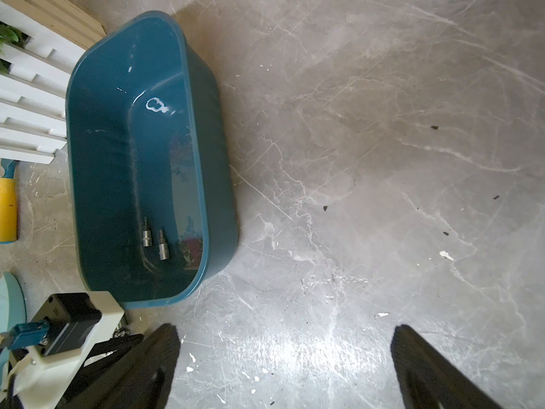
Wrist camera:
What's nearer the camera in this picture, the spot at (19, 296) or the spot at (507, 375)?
spot at (507, 375)
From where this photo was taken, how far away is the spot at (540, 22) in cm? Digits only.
16.2
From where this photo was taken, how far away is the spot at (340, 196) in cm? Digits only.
21.1
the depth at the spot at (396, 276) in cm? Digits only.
19.1
